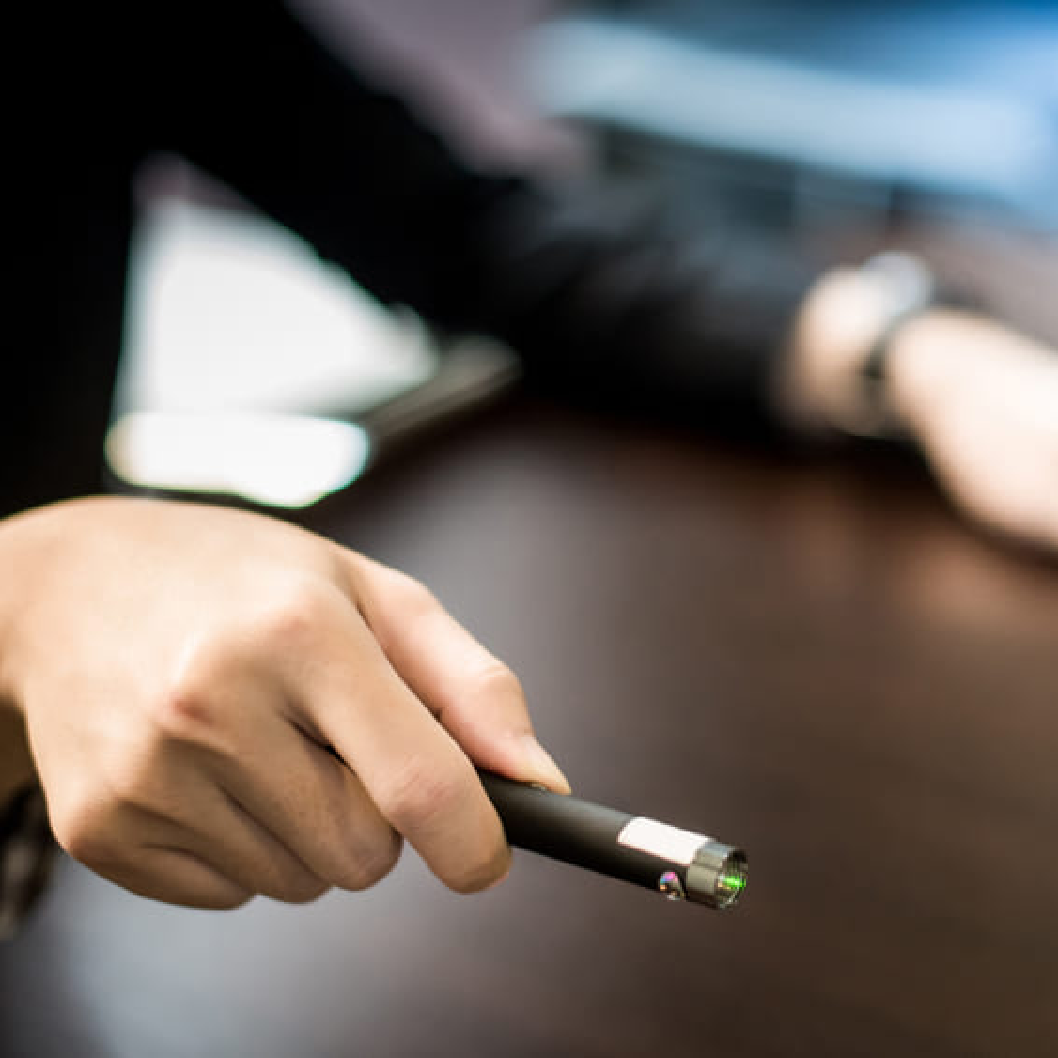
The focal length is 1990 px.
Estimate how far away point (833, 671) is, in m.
0.48
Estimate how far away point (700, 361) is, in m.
0.63
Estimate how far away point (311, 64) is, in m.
0.66
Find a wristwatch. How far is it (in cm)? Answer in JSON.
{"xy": [899, 312], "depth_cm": 62.8}
